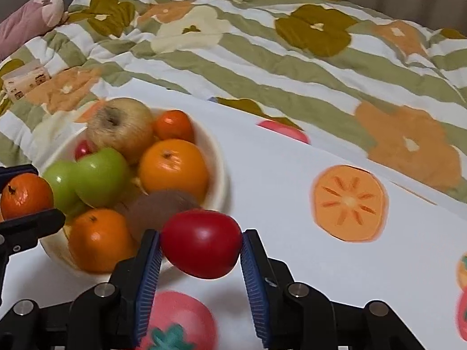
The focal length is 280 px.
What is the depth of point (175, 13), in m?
0.874
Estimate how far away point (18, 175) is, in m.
0.156
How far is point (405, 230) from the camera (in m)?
0.206
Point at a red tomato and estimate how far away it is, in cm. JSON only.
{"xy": [176, 349], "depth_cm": 18.6}
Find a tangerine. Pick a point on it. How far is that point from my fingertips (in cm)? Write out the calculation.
Where the fingertips would meet: pixel (199, 244), depth ≈ 12.9 cm
Tangerine: pixel (174, 163), depth ≈ 22.7 cm
Ahead = object depth - fingertip depth = 22.7 - 12.9 = 9.8 cm
Right of the fingertips ≈ -2.0 cm
Down from the fingertips ≈ -4.0 cm
Distance = √(ahead² + right² + down²) = √(9.8² + (-2.0)² + (-4.0)²) = 10.8 cm
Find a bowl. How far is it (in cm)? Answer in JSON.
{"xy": [54, 244], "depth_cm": 22.8}
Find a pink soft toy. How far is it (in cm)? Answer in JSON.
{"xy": [42, 12], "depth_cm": 77.5}
